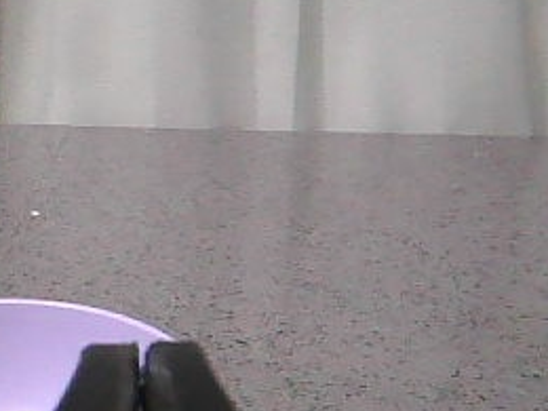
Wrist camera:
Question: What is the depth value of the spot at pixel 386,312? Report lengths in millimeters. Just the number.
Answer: 501

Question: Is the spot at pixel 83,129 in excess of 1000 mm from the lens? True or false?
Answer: false

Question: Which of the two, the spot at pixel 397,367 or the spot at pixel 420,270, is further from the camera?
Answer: spot at pixel 420,270

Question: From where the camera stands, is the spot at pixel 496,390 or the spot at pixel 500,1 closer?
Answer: spot at pixel 496,390

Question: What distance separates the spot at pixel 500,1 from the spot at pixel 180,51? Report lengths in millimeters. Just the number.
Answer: 240

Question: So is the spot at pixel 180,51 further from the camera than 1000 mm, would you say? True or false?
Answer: false

